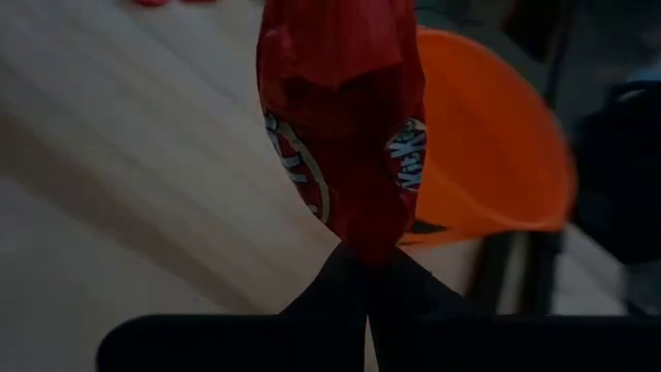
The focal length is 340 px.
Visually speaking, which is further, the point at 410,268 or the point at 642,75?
the point at 642,75

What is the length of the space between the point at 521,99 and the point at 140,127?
279 millimetres

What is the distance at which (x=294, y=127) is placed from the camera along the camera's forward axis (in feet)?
0.24

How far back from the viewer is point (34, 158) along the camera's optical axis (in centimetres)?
20.4

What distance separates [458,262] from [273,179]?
17.6cm

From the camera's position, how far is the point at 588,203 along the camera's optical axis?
1.75m

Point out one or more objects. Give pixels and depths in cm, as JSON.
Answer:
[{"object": "red candy", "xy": [341, 123], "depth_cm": 7.0}, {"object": "orange bucket", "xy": [496, 155], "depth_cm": 26.4}]

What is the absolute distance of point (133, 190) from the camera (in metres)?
0.22

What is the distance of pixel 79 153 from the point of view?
21.5 centimetres

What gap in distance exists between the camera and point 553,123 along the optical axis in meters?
0.24

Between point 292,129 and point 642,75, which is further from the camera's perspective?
point 642,75

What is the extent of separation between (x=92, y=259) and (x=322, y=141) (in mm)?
190

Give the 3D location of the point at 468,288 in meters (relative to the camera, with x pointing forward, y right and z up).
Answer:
(0.288, 0.115, -0.086)

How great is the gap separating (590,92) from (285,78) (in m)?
3.17

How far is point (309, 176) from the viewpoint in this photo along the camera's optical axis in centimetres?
7.8

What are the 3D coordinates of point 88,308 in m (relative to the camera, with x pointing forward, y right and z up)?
(0.182, -0.135, -0.066)

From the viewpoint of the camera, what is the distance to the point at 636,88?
230.7 centimetres
